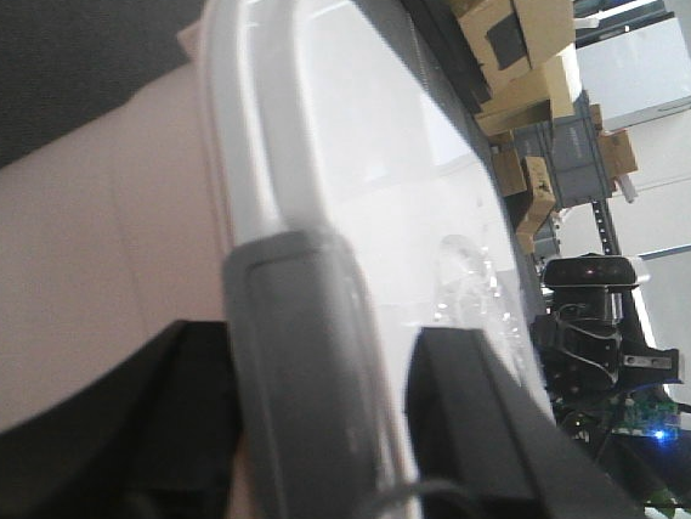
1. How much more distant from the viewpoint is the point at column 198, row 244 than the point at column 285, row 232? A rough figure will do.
Roughly 1 inch farther from the camera.
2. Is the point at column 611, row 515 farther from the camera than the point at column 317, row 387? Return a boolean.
false
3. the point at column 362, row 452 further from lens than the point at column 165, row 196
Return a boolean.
false
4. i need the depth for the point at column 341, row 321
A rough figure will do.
Approximately 4 inches.
